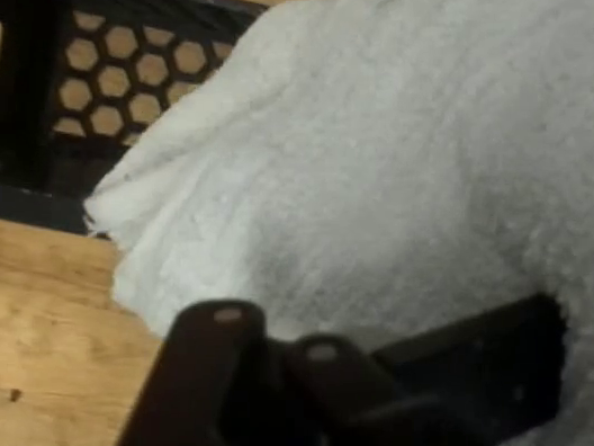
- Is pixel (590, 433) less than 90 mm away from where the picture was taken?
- no
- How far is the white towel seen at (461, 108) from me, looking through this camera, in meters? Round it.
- ~0.15 m
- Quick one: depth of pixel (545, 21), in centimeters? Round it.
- ~15 cm
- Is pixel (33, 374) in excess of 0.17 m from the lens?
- yes
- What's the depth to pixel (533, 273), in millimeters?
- ~142 mm
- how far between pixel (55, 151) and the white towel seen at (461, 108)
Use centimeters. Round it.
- ~26 cm
